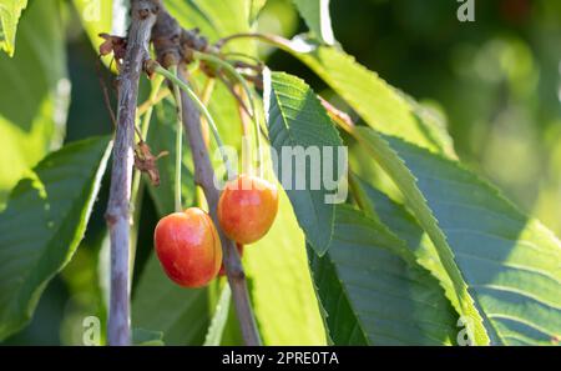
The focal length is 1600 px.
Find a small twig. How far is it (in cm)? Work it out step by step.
Location: (212, 205)
Edges: (180, 75), (254, 345)
Apparent size = √((254 - 180)² + (345 - 75)²) = 280 px
True size ≈ 8.2 cm
Distance from the camera = focal length · true size / apparent size = 1600 · 8.2 / 280 = 46.9 cm
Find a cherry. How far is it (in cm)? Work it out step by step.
Location: (188, 247)
Edges: (177, 212), (200, 286)
Apparent size = √((200 - 177)² + (286 - 212)²) = 77 px
True size ≈ 2.1 cm
Distance from the camera = focal length · true size / apparent size = 1600 · 2.1 / 77 = 43.6 cm
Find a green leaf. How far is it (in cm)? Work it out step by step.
Location: (428, 226)
Edges: (363, 126), (488, 341)
Apparent size = √((488 - 363)² + (341 - 126)²) = 249 px
True size ≈ 7.4 cm
Distance from the camera = focal length · true size / apparent size = 1600 · 7.4 / 249 = 47.6 cm
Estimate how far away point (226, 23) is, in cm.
59.8
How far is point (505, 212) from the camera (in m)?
0.541
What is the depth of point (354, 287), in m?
0.513
